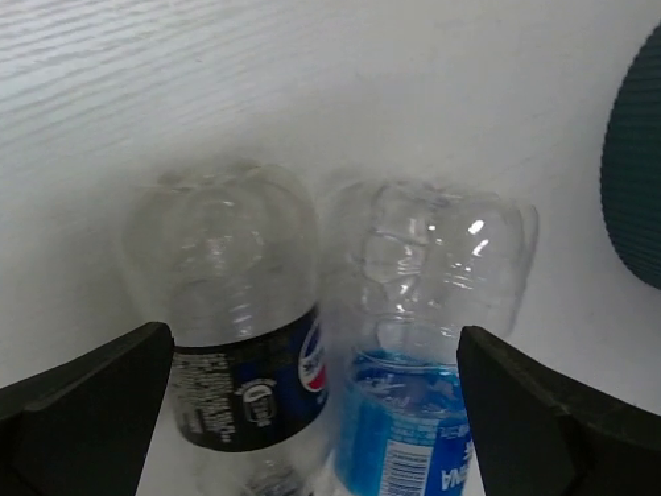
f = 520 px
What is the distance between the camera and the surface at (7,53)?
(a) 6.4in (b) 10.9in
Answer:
a
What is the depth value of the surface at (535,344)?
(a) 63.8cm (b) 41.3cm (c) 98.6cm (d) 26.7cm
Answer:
d
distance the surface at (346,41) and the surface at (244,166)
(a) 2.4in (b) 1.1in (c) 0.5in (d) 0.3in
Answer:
a
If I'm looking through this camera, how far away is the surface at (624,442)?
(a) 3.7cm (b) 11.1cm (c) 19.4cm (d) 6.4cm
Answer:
d
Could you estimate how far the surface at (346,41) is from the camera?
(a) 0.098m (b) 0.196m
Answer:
b
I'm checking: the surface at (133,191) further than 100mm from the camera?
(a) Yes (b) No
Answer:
a
